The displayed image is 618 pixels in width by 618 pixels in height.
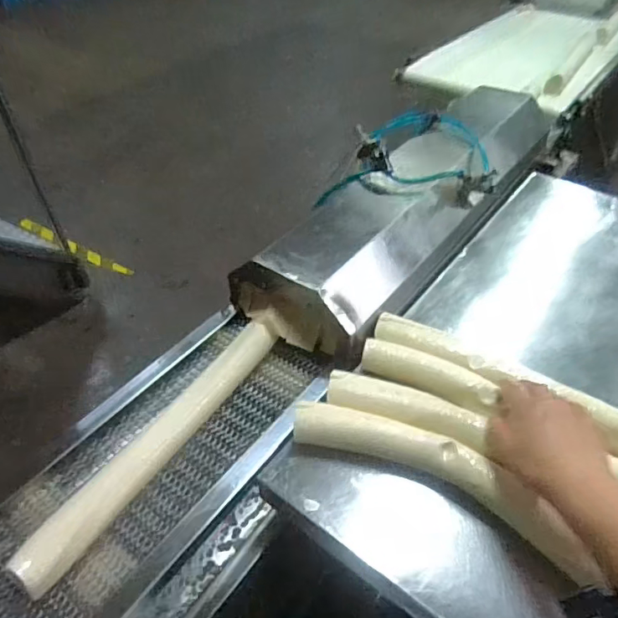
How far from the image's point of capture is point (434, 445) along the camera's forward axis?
0.528 meters

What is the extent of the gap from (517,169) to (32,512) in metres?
0.929

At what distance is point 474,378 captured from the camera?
595 mm

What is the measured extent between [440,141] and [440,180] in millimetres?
188

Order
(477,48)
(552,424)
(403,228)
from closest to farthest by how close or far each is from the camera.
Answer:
(552,424)
(403,228)
(477,48)

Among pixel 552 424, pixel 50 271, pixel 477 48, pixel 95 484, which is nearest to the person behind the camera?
pixel 552 424

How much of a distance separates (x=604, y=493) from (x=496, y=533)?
12.9 centimetres

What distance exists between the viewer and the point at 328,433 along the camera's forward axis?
0.556m

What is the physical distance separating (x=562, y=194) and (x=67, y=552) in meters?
0.958

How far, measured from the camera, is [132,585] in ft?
1.571

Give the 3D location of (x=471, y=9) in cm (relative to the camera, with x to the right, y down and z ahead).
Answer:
(73.5, -135.7, 231.2)

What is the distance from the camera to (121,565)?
50.8 centimetres

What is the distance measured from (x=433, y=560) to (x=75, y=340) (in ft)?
6.869

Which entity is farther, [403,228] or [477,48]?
[477,48]

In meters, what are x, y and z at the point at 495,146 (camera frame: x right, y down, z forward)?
(0.367, -0.320, 1.003)

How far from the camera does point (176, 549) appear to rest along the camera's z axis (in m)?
0.506

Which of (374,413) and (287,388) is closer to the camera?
(374,413)

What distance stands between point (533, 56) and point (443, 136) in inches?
25.02

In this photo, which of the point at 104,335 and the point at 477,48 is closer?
the point at 477,48

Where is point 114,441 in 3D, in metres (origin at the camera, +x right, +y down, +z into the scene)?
(-0.239, 0.163, 0.625)

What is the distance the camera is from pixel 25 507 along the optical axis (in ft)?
1.833

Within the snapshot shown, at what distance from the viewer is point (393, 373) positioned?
617mm

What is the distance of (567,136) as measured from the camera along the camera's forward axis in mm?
1160
